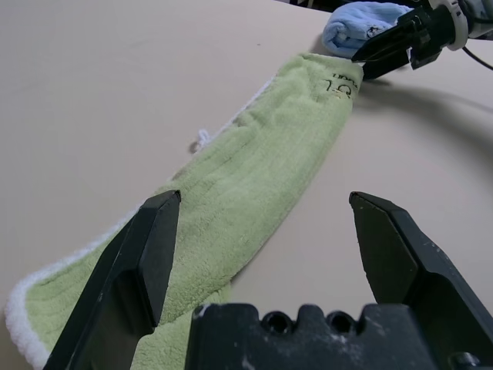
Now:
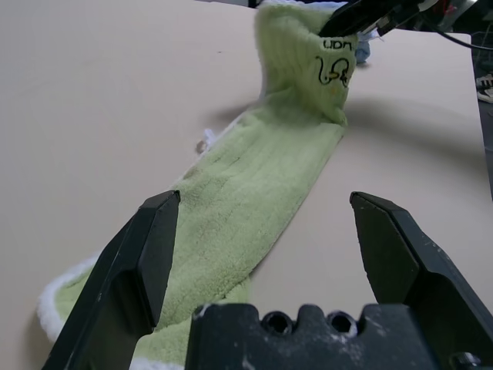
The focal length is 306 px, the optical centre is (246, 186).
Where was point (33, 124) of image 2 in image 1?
[75, 97]
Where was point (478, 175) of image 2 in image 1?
out of view
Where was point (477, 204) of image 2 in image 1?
out of view
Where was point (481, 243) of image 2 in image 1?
out of view
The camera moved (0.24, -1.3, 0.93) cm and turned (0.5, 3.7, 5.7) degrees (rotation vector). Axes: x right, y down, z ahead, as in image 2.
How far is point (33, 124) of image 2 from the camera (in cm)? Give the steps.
In image 1: (75, 97)
Lens distortion: small
Without the rotation = (75, 97) rotated by (-0.5, -3.7, -5.7) degrees = (40, 115)
Shift in y = 115 - 124 = -9 px, too small to triangulate
Estimated depth ≈ 36.2 cm
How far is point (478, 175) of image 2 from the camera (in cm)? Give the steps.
In image 1: out of view, so can't triangulate
Estimated depth ≈ 30.1 cm
